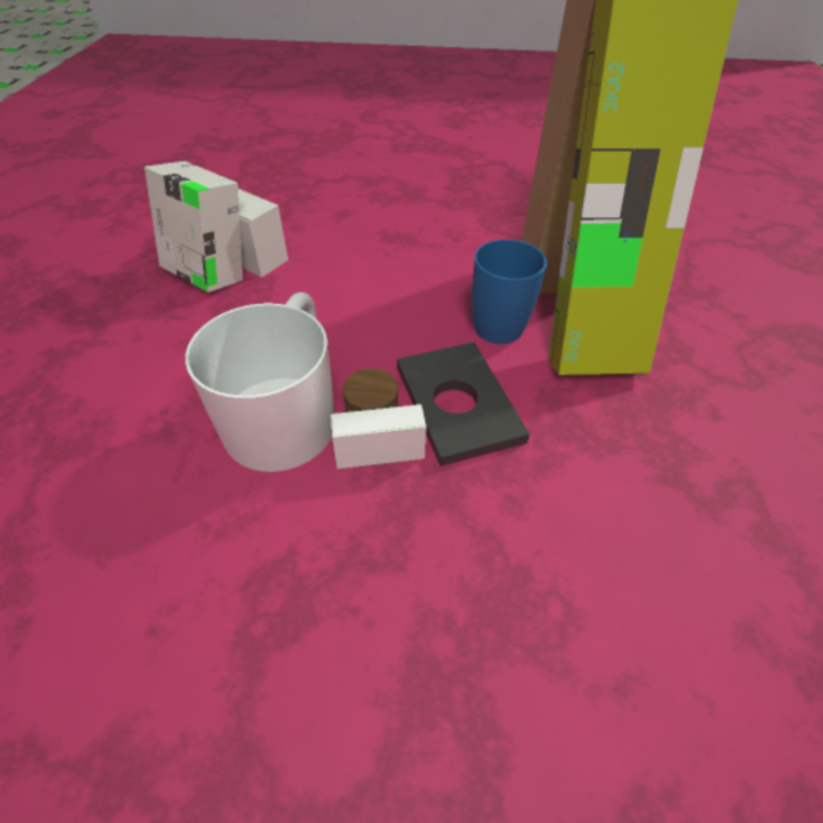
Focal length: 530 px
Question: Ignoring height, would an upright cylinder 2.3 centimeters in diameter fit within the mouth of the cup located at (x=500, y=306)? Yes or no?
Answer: Yes

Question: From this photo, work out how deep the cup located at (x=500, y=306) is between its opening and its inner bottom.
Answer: 5.2 centimeters

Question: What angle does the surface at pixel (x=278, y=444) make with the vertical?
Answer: 2 deg

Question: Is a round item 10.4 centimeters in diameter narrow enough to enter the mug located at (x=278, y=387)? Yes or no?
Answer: No

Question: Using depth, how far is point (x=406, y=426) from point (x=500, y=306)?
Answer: 11.5 centimeters

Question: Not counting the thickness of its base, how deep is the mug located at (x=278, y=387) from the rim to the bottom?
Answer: 5.8 centimeters

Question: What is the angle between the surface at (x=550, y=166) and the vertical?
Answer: 1 deg

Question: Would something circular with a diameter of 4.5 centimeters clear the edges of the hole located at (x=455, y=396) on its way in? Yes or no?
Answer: No

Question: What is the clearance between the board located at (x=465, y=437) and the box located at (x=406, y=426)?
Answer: 0.4 centimeters

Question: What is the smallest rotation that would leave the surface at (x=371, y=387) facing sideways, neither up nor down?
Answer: 90 deg

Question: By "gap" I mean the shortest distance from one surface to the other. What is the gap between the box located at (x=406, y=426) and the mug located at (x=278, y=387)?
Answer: 0.4 centimeters

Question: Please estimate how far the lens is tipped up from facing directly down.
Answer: 41 deg

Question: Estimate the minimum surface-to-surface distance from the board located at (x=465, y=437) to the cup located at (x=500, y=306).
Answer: 1.3 centimeters

